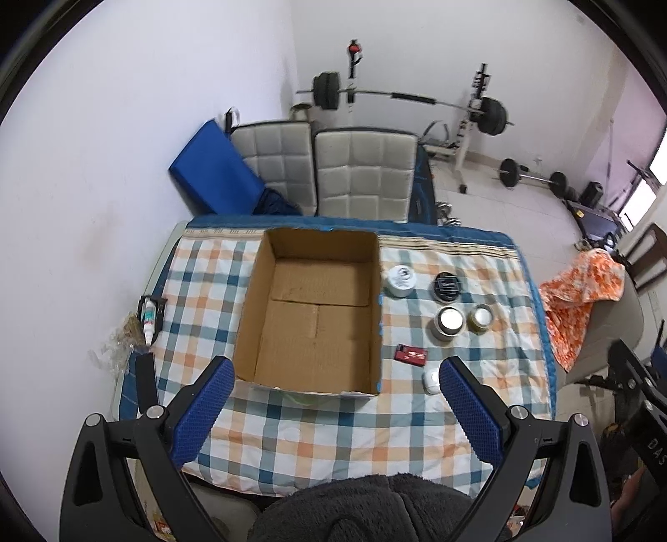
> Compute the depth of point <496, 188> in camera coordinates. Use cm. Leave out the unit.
197.3
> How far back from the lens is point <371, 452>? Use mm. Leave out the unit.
415
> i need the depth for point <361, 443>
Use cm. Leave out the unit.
42.7
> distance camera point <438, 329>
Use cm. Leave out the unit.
51.9
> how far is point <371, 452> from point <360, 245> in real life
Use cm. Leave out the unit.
45.2
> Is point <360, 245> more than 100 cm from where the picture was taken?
No.
